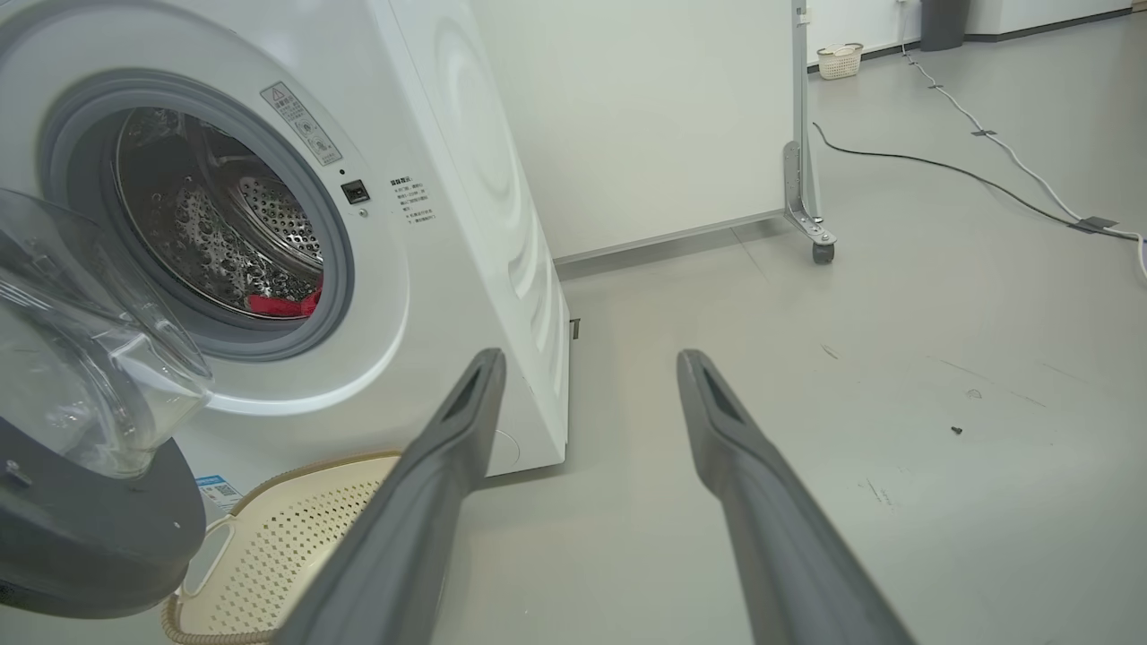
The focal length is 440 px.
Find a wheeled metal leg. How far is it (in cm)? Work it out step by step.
Location: (806, 220)
Edge pixels: (784, 159), (825, 264)
Size in pixels = √((825 − 784)² + (264 − 159)²) = 113 px
Actual size ≈ 24.5 cm
Depth = focal length × actual size / size in pixels = 440 × 24.5 / 113 = 95.4 cm
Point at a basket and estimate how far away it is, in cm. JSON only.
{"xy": [288, 522], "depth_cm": 59.8}
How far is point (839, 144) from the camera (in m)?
1.435
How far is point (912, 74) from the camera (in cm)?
186.9
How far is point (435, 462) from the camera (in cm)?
7.7
